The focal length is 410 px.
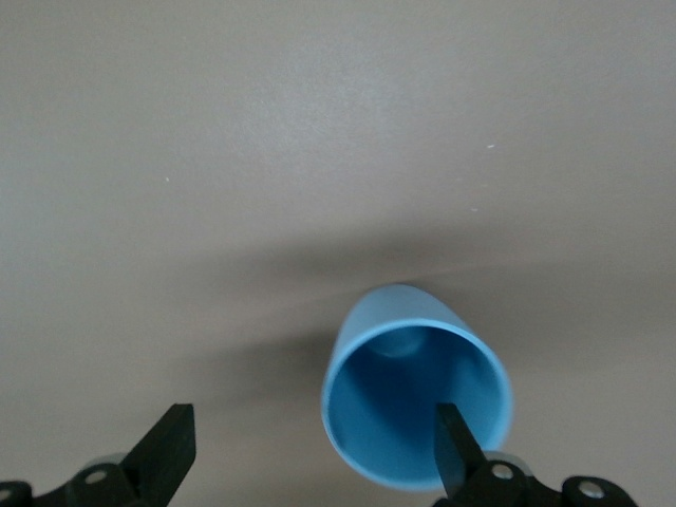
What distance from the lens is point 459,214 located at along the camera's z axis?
24.7 centimetres

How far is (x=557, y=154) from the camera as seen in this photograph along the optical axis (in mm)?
239

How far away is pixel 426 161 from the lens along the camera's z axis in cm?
24.1

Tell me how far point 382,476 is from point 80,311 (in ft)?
0.70

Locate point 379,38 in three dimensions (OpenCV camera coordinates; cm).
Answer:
(2.1, -12.2, 22.6)

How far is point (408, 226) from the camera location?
0.25 metres

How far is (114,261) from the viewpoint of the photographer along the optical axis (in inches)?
10.09

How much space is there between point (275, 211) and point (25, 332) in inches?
7.32

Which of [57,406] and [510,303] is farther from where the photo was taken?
[57,406]

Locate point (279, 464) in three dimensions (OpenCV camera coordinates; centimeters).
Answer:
(-4.4, 14.5, 28.6)

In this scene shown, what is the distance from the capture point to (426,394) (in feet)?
0.81

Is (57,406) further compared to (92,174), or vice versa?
(57,406)

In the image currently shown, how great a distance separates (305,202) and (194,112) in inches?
3.23

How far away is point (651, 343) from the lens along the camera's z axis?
26.3 cm

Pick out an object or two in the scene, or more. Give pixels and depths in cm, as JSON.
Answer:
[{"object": "blue cup", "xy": [417, 406], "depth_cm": 24.1}]

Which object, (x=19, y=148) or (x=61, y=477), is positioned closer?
(x=19, y=148)

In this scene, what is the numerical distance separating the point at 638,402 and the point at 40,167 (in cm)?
41.1

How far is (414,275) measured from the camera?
0.26 metres
